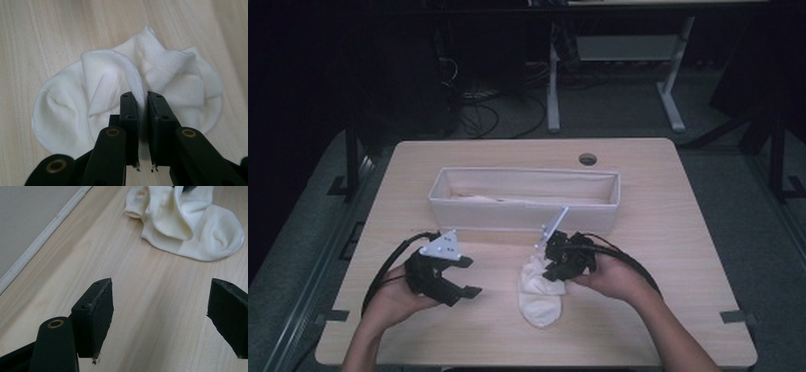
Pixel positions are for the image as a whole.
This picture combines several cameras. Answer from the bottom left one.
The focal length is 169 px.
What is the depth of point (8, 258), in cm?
17.0
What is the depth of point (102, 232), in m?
0.209
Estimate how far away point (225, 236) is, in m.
0.209
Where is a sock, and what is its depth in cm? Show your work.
Position in the image: (198, 229)
Edges: (143, 223), (239, 223)
Span in pixels = 239 − 143 = 96 px
Real span ≈ 11.9 cm
Depth = focal length × real span / span in pixels = 169 × 11.9 / 96 = 20.9 cm
